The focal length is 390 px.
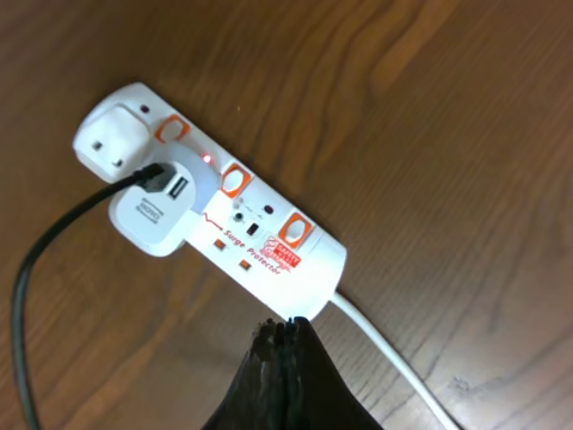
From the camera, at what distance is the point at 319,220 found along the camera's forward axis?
28.9 cm

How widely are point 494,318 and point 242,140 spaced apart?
0.230 m

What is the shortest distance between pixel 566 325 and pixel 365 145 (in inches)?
7.95

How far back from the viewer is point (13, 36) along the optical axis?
11.02 inches

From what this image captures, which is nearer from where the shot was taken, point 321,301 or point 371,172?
point 321,301

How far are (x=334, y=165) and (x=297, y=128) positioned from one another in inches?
1.53

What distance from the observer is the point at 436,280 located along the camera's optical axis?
293mm

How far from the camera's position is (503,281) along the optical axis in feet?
0.965

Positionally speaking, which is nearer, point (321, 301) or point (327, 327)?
point (321, 301)

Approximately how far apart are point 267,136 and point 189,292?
0.428ft

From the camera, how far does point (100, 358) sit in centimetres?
29.0

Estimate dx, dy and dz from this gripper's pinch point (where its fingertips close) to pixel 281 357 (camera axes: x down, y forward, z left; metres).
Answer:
(-0.006, -0.017, -0.003)

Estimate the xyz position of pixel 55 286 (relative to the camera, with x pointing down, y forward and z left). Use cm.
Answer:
(5.4, 28.7, 17.6)

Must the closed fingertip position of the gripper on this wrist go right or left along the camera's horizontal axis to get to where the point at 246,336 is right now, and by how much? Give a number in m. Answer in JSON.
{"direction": "left", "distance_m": 0.026}

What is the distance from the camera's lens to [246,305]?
11.42 inches

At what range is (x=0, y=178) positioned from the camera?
0.929 ft

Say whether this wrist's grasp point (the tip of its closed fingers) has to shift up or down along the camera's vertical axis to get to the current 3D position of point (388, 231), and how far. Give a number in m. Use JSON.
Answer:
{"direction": "up", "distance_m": 0.022}

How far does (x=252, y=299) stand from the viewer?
29.0 cm

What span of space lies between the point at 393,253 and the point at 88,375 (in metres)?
0.249

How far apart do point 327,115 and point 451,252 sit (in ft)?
0.452

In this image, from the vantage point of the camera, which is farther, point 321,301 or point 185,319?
point 185,319

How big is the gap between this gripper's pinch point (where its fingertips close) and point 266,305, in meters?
0.198

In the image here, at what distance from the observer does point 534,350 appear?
296mm

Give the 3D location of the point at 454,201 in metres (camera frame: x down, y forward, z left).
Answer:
(-0.010, 0.292, -0.124)

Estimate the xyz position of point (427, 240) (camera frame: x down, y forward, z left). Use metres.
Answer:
(0.019, 0.292, -0.105)
